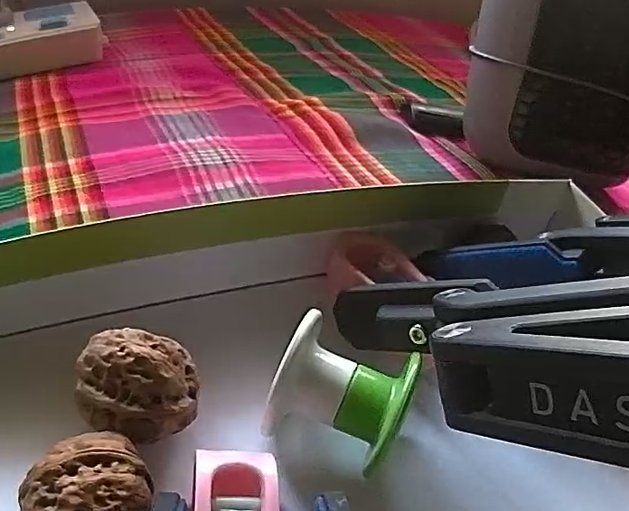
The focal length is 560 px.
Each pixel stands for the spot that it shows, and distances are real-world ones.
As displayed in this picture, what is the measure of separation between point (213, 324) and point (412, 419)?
0.065 metres

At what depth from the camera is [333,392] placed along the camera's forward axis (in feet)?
0.408

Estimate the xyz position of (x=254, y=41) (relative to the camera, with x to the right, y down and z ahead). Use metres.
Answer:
(-0.039, -0.157, 0.382)

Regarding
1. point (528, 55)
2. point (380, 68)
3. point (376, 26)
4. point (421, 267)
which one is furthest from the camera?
point (376, 26)

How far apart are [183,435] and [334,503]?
47mm

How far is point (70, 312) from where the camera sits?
0.496 feet

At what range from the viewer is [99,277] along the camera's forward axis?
15.0cm

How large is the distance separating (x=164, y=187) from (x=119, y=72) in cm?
13.8

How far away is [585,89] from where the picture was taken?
24.6cm

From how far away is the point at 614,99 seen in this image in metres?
0.250

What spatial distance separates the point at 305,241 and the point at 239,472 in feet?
0.271

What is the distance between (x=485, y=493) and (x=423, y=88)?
0.938ft

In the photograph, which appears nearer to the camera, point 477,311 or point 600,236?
point 477,311

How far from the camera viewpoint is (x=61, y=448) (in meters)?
0.103

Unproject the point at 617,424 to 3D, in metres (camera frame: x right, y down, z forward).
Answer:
(0.042, 0.021, 0.066)

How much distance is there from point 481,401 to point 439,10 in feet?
1.857

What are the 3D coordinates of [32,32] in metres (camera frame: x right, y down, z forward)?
(-0.166, -0.147, 0.295)

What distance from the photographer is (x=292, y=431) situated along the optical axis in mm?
141

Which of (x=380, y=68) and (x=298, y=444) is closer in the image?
(x=298, y=444)

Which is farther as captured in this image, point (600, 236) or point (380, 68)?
point (380, 68)

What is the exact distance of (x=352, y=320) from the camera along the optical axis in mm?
157

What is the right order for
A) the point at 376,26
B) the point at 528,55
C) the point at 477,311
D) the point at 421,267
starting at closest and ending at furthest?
1. the point at 477,311
2. the point at 421,267
3. the point at 528,55
4. the point at 376,26

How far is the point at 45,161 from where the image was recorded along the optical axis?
0.224 metres
